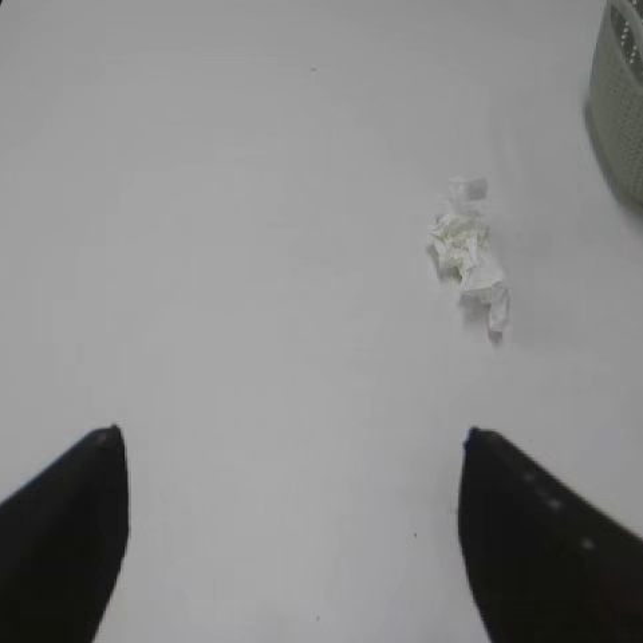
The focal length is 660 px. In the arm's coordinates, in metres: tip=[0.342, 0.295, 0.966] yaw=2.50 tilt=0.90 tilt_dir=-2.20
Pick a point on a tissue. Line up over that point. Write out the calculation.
Tissue: at (469, 251)
Going straight down, the gripper lands at: (288, 617)
Error right in the image ≈ 0.105 m
Error up in the image ≈ 0.194 m
Image right, in the arm's axes = (cos(yaw), sin(yaw)) = (cos(2.50), sin(2.50)) = (-0.801, 0.598)
Image up, in the arm's axes = (-sin(yaw), cos(yaw)) = (-0.598, -0.801)
Move = error right · image right + error up · image up = 0.105 · (-0.801, 0.598) + 0.194 · (-0.598, -0.801) = (-0.200, -0.093) m
Goal = tip + move = (0.342, 0.295) + (-0.200, -0.093) = (0.142, 0.202) m
Distance to move = √((-0.200)² + (-0.093)²) = 0.221 m
Lined up already (within 0.02 m)? 0.221 ≥ 0.02, so no
